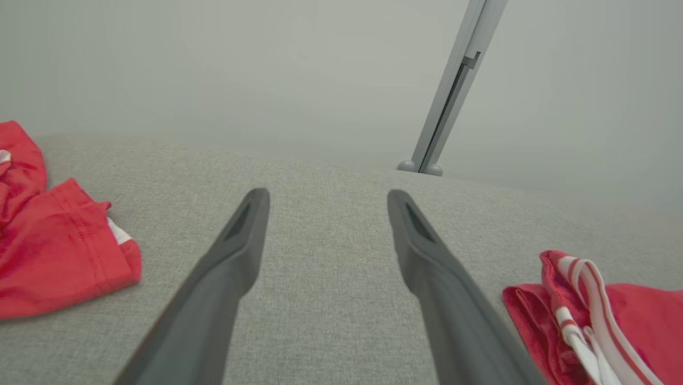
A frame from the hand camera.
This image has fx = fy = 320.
Check whether the spot at pixel <602, 236> lies at a greater depth than the folded garment located at <667, 341>.
yes
depth from camera for the spot at pixel <110, 137>
Roughly is fine.
371 millimetres
Judging from the image, how far is the folded garment located at <667, 341> from the spot at pixel <602, 236>? Roughly is fine.
183 millimetres
Going by depth from the camera, is the spot at pixel <625, 179> the nearer one relative to the spot at pixel <351, 231>?
no
